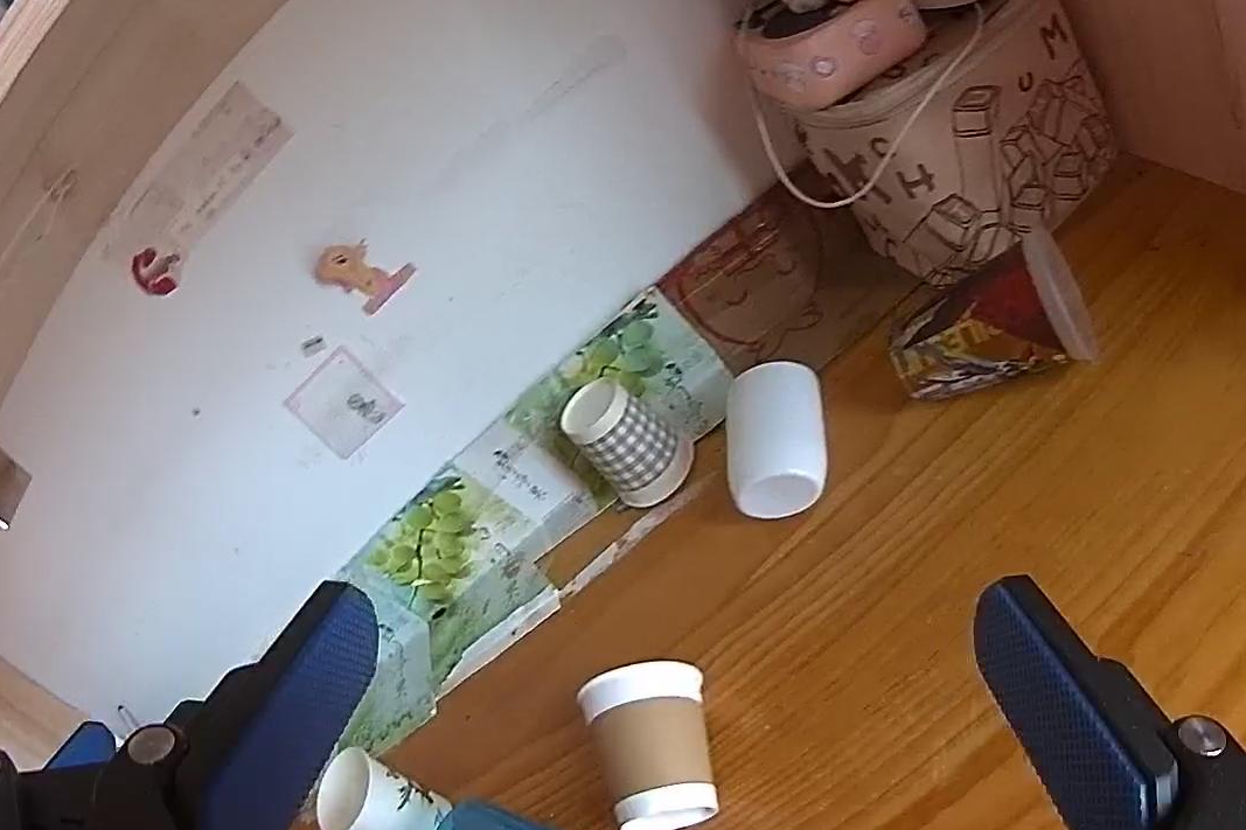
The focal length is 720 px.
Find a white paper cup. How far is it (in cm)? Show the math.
Location: (774, 407)
Edges: (774, 363), (779, 518)
Span in the image = √((779 − 774)² + (518 − 363)²) = 155 px
True span ≈ 10.0 cm
Distance from the camera = focal length × true span ÷ span in the image = 720 × 10.0 ÷ 155 = 46.5 cm
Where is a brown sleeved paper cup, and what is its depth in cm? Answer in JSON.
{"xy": [645, 713], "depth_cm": 34.7}
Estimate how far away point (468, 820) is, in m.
0.361
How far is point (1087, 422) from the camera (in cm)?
35.8
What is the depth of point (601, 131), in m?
0.481
